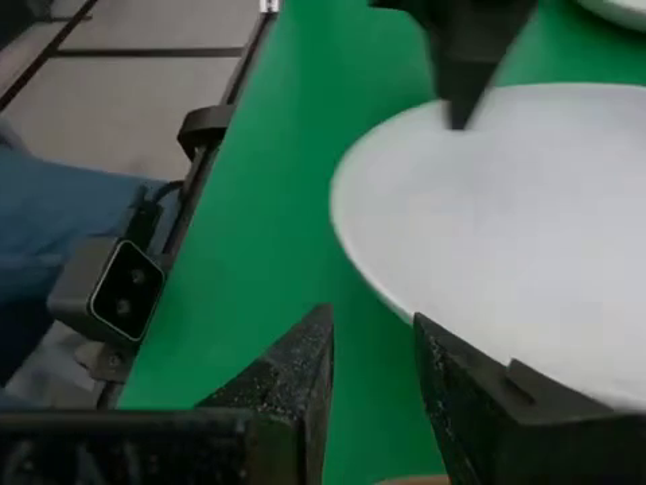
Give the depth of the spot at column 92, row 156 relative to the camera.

The spot at column 92, row 156 sits about 1588 millimeters away.

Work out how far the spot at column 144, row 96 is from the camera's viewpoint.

Its depth is about 1747 millimeters.

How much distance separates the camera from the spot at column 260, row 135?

Estimated at 309 millimeters.

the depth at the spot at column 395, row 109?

Its depth is about 305 millimeters.

